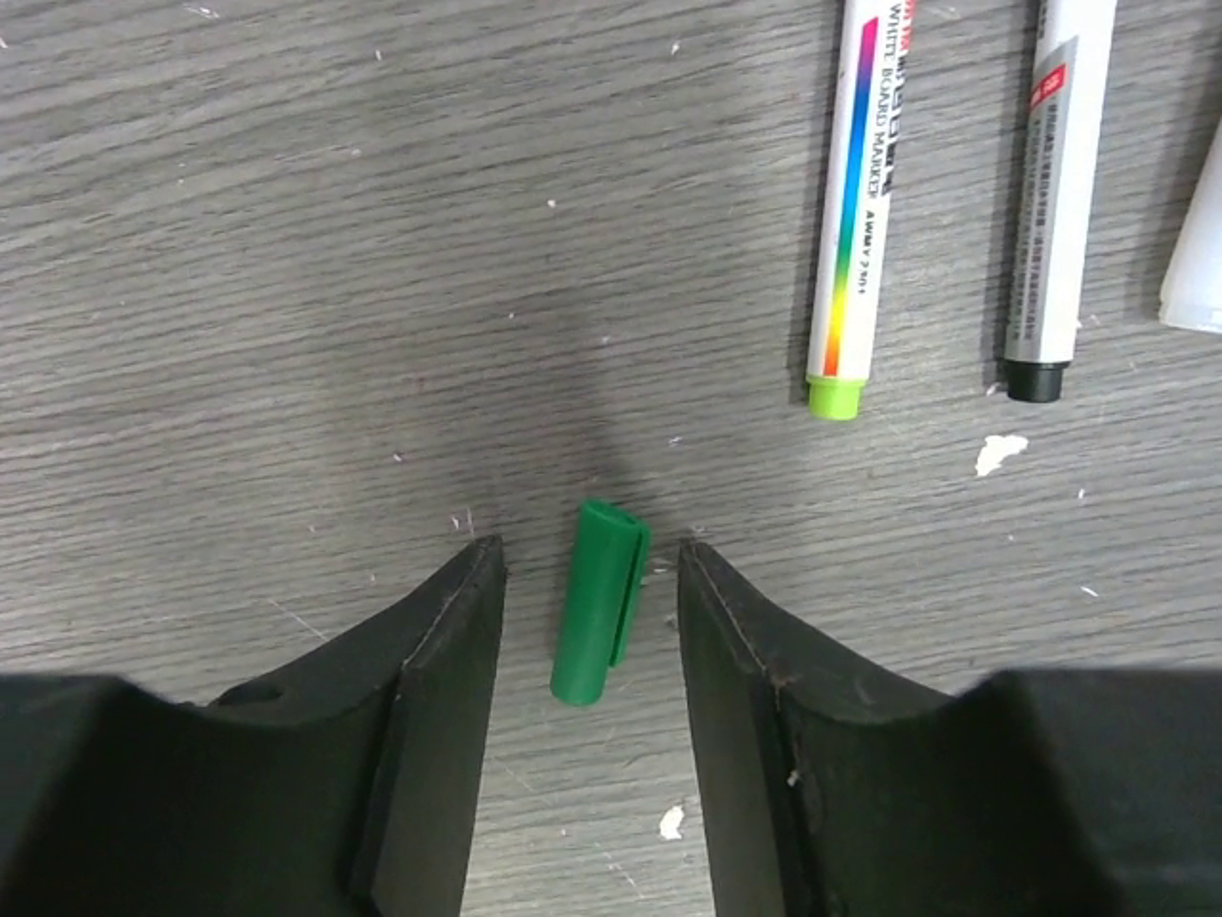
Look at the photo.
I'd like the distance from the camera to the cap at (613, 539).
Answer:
~140 mm
